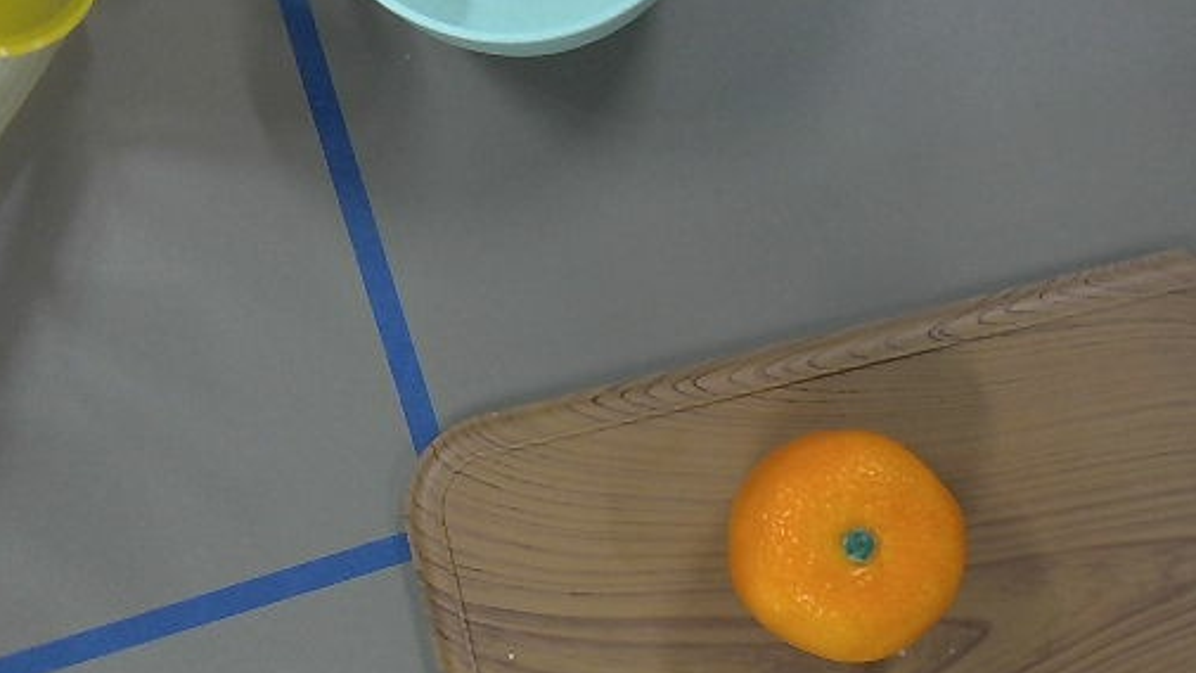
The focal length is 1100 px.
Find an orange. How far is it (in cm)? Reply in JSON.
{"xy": [844, 532], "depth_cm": 31.8}
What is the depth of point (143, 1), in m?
0.39
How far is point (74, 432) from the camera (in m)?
0.39
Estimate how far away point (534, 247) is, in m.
0.39
